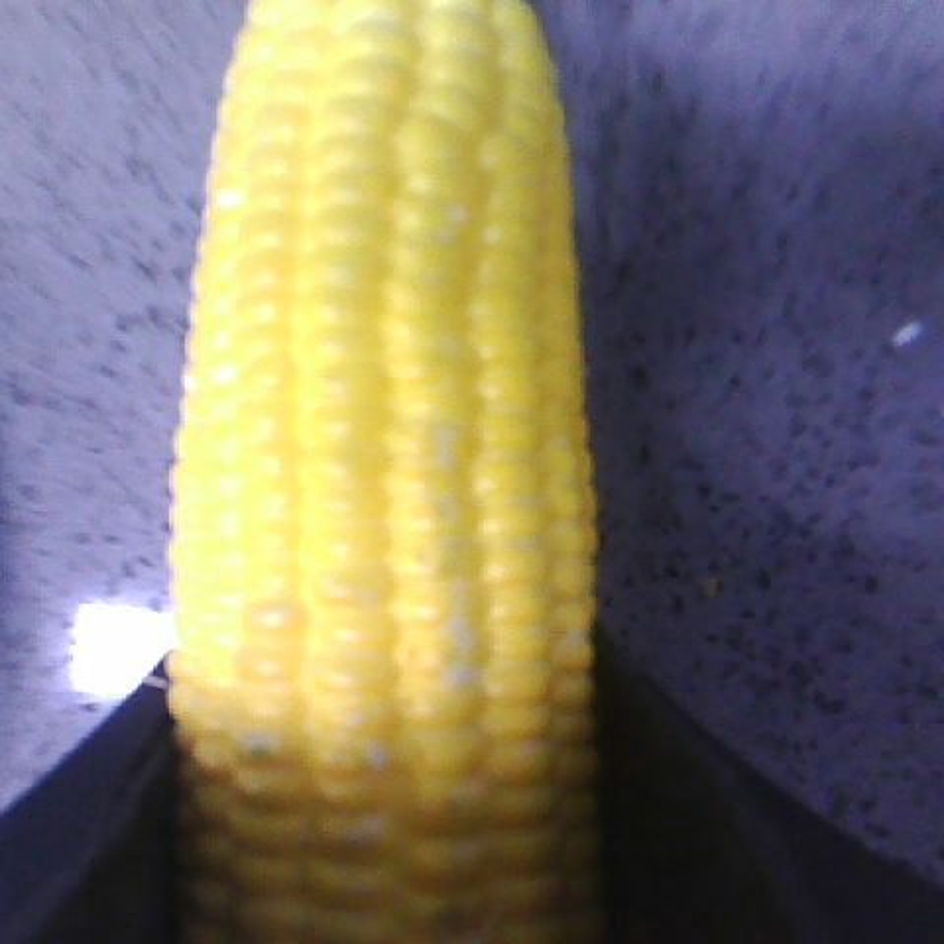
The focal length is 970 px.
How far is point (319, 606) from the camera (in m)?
0.094
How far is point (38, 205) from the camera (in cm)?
16.9
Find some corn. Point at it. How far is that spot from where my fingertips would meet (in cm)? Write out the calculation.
Where the fingertips would meet: pixel (396, 715), depth ≈ 11.7 cm
Corn: pixel (384, 549), depth ≈ 9.6 cm
Forward = object depth − fingertip depth = 9.6 − 11.7 = -2.1 cm
Right of the fingertips ≈ -0.2 cm
Down from the fingertips ≈ -2.2 cm
Straight-line distance = √(forward² + right² + down²) = √((-2.1)² + (-0.2)² + (-2.2)²) = 3.0 cm
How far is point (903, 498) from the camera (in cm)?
13.9
